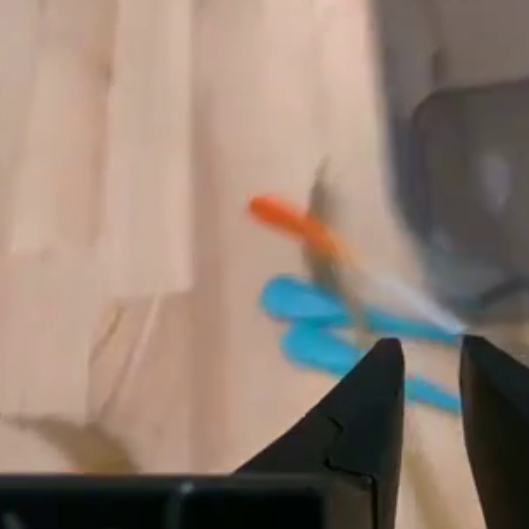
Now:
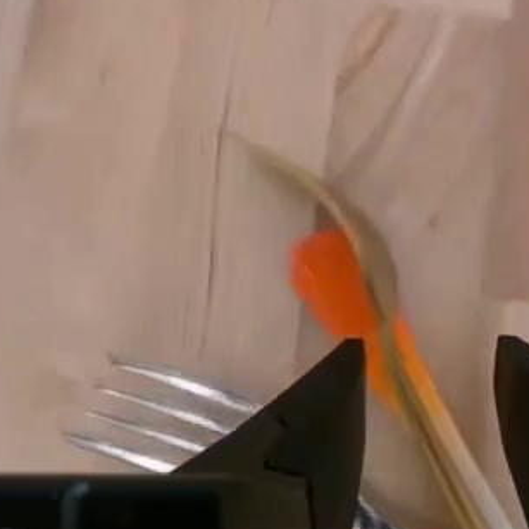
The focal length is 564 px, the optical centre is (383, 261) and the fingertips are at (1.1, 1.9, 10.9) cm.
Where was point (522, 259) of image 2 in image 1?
[215, 435]
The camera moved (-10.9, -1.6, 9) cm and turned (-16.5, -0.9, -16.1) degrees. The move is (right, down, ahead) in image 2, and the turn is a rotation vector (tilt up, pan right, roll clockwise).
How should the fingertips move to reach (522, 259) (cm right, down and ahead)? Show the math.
Same point in image 1: (215, 435)
Lens distortion: small
With the camera's turn undone = (215, 435) rotated by (16.5, 0.9, 16.1) degrees = (212, 220)
Disparity in x = 212 − 522 = -310 px
Pixels from centre = 212 − 383 = -171 px
Depth = (focal length × move right − pixels from centre × move ahead) / disparity = (564 × (-10.9) − (-171) × 9) / (-310) = (-6147.6 − (-1539)) / (-310) = -4608.6 / (-310) = 14.9 cm
Right of the camera = (x − centre x) × depth / focal length = (522 − 383) × 14.9 / 564 = 3.7 cm
Down from the camera = (y − centre y) × depth / focal length = (259 − 261) × 14.9 / 564 = -0.1 cm
Offset = (right, down, depth) − fingertips = (3.7, -0.1, 14.9) − (1.1, 1.9, 10.9) = (2.6, -2.0, 4.0) cm
Between the fingers? no
